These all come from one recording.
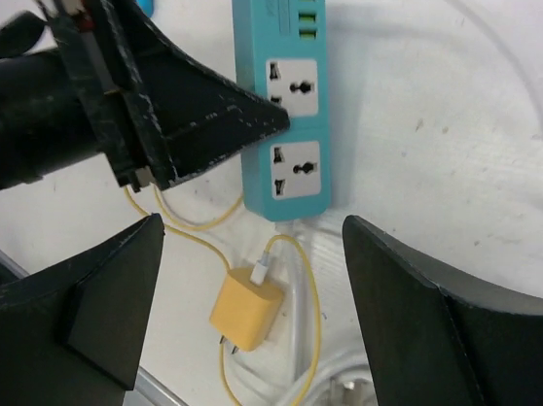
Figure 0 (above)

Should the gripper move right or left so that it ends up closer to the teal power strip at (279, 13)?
right

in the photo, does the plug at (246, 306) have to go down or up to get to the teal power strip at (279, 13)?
up

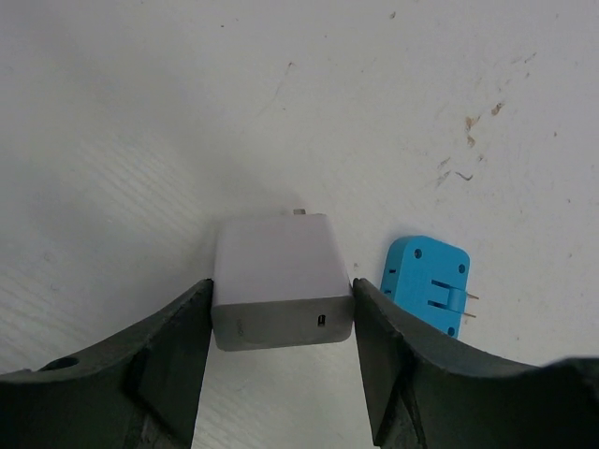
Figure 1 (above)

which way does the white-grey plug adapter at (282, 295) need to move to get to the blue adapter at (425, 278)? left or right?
right

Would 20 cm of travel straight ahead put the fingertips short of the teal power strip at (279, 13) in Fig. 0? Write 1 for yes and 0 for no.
0

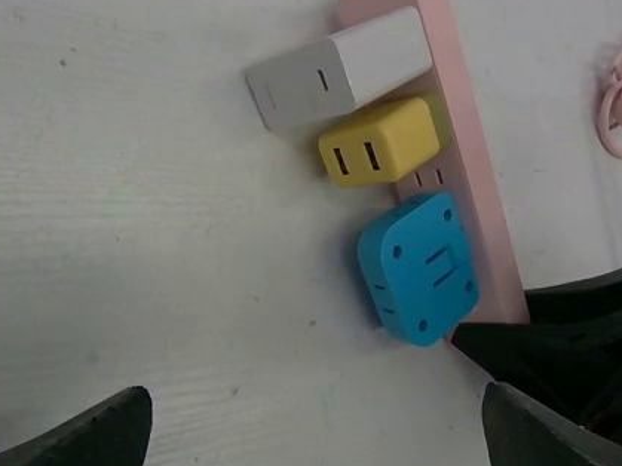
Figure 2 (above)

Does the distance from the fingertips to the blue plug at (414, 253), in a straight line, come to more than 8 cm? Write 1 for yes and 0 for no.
1

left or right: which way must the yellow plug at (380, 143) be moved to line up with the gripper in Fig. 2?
left

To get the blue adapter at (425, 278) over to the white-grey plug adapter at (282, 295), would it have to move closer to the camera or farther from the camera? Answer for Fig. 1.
closer

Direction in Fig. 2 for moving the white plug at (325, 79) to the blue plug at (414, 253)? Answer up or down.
down

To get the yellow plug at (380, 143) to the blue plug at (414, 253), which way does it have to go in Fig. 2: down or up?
down

